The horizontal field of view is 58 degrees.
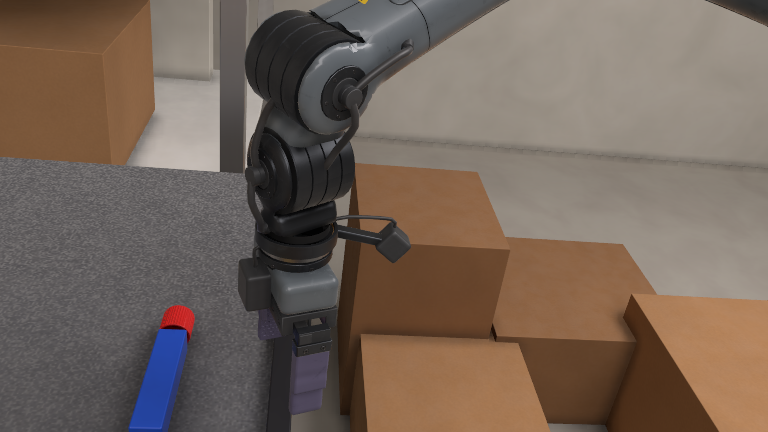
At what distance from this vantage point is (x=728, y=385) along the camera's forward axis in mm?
1562

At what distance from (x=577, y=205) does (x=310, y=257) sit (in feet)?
8.777

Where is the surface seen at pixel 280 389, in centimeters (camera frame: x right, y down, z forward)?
(-10.7, 17.9, 72.2)

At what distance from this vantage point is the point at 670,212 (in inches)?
123.28

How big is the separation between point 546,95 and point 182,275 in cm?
280.6

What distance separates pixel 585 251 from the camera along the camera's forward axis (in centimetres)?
215.4

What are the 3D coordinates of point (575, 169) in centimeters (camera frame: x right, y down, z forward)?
(93.4, -22.7, 341.5)

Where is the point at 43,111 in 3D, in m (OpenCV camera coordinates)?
(-0.658, -0.202, 1.353)

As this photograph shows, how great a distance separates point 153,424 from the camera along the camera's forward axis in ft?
2.101

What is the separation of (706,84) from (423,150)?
4.709 feet

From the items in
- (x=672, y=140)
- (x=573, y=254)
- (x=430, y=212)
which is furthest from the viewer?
(x=672, y=140)

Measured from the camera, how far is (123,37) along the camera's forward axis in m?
1.445

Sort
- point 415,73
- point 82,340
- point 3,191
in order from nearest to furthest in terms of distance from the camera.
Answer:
point 82,340, point 3,191, point 415,73

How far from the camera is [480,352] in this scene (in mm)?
1713

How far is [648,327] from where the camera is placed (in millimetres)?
1739

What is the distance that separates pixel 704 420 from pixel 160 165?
51.45 inches

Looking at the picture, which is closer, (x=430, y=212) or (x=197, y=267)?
(x=197, y=267)

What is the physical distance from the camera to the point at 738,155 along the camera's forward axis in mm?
3667

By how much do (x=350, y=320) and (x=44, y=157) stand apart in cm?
77.5

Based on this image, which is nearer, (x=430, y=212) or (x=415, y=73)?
(x=430, y=212)

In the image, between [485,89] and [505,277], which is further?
[485,89]

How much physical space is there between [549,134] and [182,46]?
6.785ft

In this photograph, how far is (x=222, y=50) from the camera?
1198 mm
